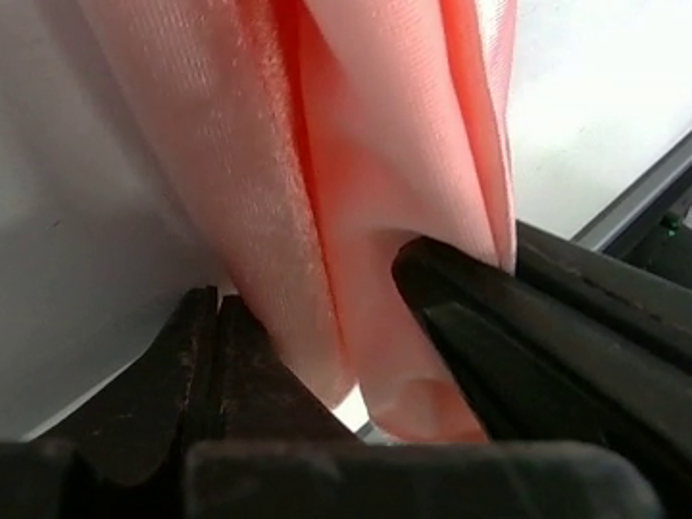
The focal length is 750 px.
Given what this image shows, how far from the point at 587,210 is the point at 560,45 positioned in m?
0.15

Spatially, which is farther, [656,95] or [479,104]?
[656,95]

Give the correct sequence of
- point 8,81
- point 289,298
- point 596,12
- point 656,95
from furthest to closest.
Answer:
point 656,95
point 596,12
point 289,298
point 8,81

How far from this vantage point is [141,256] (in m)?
0.13

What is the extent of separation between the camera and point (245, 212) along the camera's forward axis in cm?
12.1

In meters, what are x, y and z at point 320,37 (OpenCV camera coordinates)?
(-0.004, -0.032, 0.107)

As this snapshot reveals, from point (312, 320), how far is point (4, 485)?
111mm

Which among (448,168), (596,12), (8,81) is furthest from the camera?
(596,12)

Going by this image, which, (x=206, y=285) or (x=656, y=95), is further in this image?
(x=656, y=95)

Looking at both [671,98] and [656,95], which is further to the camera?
[671,98]

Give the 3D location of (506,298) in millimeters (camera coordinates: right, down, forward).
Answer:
(20, 5, 102)

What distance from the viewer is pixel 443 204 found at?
0.11 metres

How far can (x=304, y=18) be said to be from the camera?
4.20 inches

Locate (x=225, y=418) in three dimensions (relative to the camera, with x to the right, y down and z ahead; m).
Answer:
(-0.014, 0.018, 0.084)

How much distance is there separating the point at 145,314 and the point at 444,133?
0.216ft

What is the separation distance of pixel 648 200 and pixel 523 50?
25.5cm

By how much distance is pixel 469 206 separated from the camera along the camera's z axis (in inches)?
4.35

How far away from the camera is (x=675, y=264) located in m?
0.47

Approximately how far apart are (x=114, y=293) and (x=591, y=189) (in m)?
0.27

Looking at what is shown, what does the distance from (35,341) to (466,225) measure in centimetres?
7.0

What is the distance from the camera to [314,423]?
83mm

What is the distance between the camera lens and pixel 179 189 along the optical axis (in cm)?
11.9

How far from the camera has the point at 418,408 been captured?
15.3 cm
